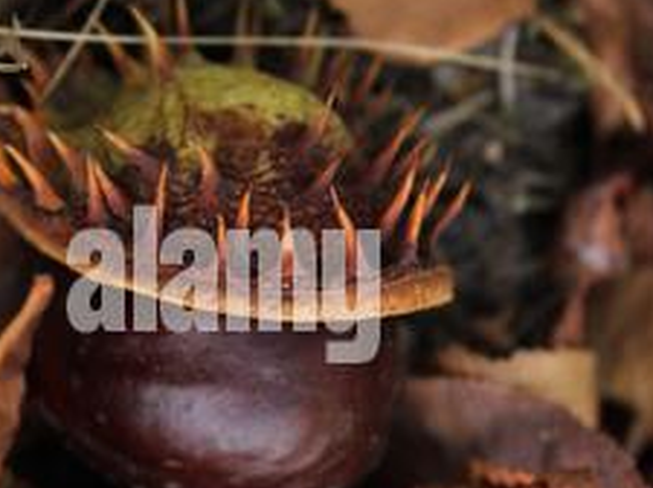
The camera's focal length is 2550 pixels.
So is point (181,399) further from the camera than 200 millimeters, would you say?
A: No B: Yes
B: Yes
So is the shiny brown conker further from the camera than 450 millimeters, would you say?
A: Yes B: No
B: No
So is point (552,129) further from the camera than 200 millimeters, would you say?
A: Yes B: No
A: Yes
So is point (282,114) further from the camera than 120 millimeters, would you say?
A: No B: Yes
B: Yes
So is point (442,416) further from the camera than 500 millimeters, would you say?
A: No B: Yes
A: No
